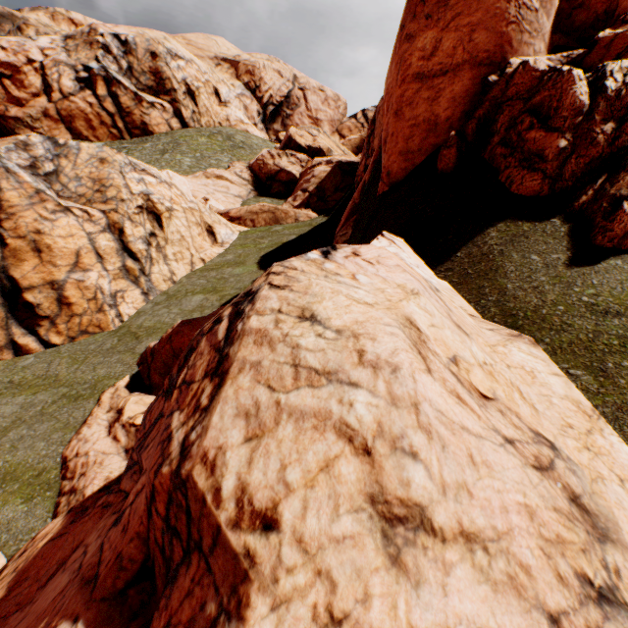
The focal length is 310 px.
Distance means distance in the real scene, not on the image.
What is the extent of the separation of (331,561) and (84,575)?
249cm

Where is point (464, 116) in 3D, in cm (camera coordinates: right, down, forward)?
(367, -482, 766)

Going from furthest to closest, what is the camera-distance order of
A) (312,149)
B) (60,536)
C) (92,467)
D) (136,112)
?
(136,112)
(312,149)
(92,467)
(60,536)

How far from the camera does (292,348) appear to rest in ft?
7.91

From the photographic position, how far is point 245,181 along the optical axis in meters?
32.7

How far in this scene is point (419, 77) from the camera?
26.2ft

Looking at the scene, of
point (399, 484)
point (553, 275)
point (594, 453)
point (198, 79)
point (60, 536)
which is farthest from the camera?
point (198, 79)

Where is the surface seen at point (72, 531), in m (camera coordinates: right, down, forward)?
(-3.92, 3.52, 5.09)

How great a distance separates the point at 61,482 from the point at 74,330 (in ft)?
23.5

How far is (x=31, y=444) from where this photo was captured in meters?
8.24

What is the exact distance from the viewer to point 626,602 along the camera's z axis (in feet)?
6.38

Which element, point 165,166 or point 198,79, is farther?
point 198,79

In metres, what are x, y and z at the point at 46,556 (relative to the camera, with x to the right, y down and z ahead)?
(-4.16, 3.78, 4.89)

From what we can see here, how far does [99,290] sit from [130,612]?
13.4 metres

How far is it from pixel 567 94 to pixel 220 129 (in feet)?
194

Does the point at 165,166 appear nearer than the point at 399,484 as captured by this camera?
No

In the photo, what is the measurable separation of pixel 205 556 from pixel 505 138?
324 inches

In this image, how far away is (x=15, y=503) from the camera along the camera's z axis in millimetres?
6910

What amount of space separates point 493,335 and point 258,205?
23.2 m

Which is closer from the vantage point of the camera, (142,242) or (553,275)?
(553,275)

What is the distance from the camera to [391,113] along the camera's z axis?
8.85 m

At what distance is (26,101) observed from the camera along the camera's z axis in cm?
4144

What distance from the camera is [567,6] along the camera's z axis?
7.76 m
